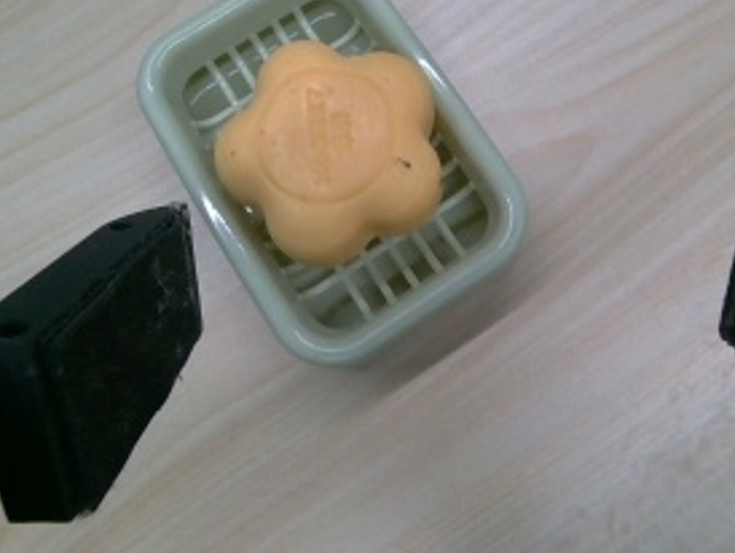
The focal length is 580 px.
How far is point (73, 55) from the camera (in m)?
0.222
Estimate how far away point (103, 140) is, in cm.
21.5
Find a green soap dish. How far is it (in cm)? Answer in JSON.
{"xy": [484, 264], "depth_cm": 16.9}
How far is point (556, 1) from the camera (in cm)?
22.0
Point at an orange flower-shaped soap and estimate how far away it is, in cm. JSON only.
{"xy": [328, 151], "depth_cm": 15.7}
